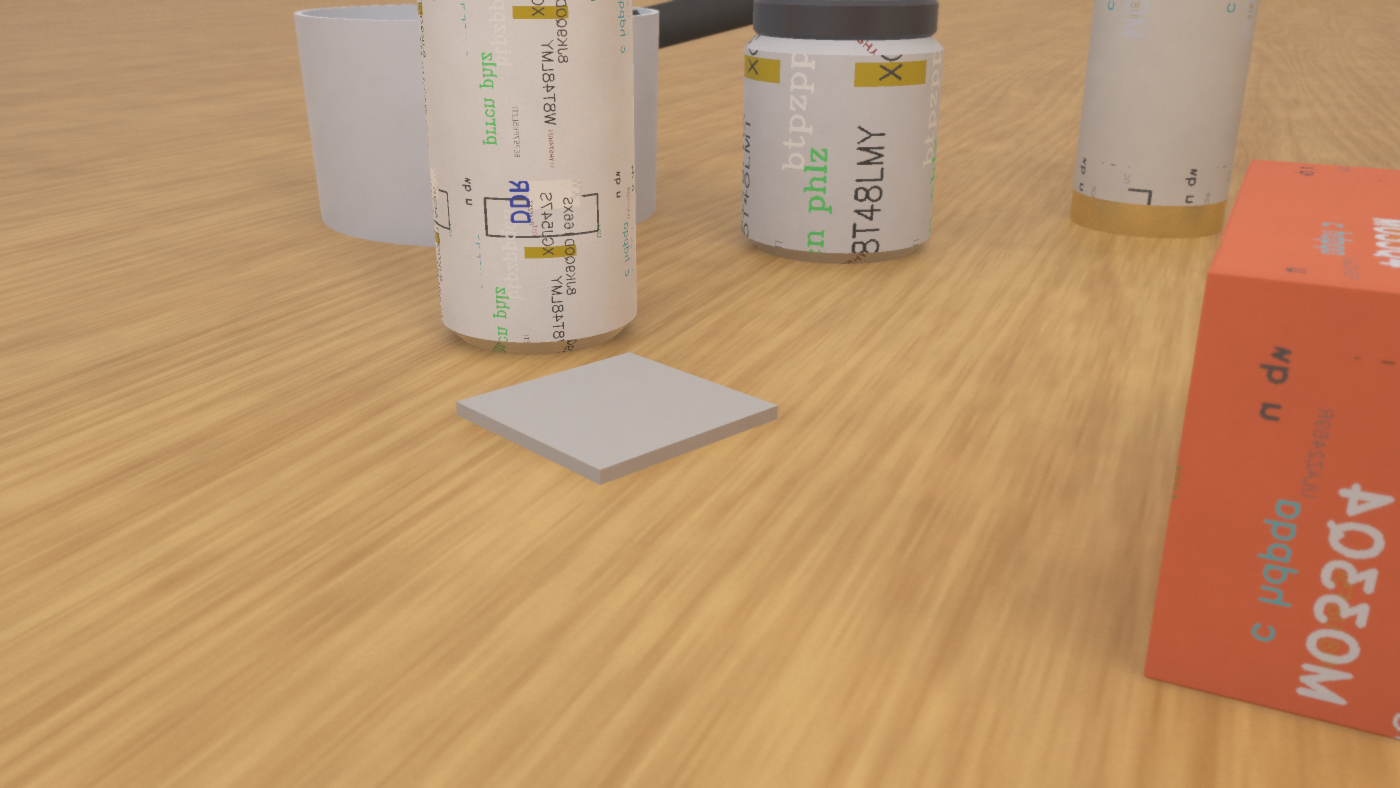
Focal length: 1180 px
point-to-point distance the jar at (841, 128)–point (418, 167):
18.2 cm
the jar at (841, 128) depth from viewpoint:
47.0 cm
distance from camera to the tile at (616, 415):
32.2 cm
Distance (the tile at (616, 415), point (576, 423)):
1.2 cm
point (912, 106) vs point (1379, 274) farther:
Point (912, 106)
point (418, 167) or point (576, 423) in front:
Point (576, 423)
